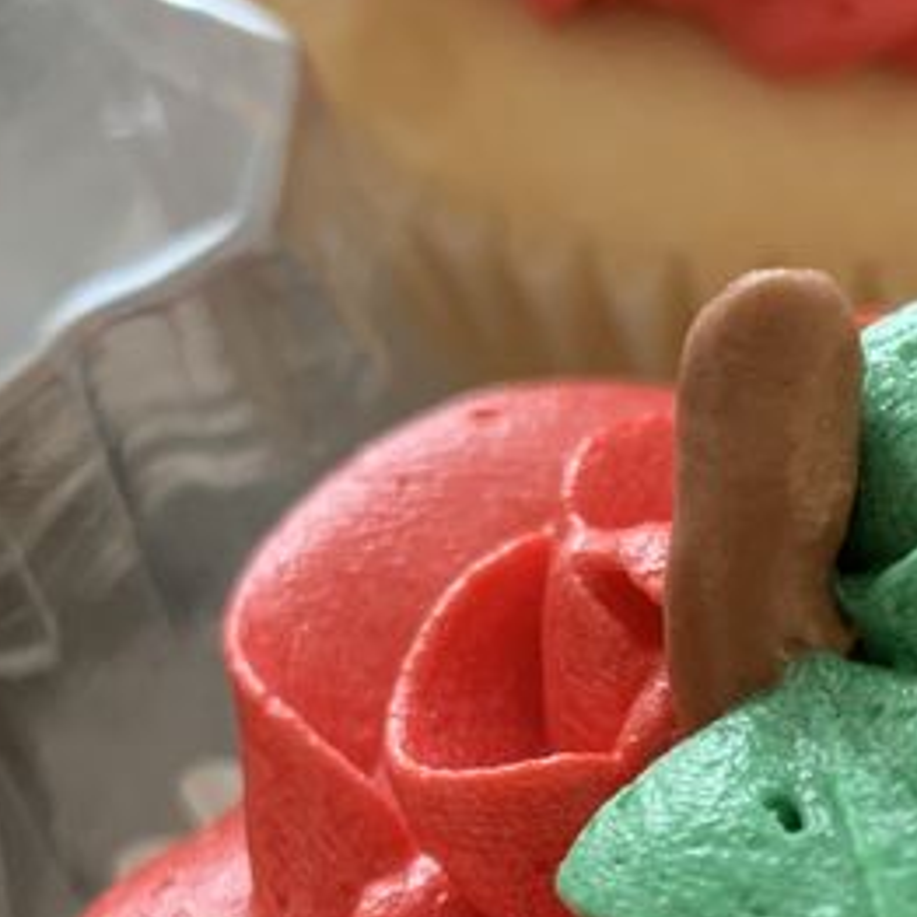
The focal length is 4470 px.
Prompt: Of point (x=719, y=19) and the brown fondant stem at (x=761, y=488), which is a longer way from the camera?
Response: point (x=719, y=19)

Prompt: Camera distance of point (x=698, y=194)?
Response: 24.7 centimetres

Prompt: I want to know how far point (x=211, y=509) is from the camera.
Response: 23.8 centimetres

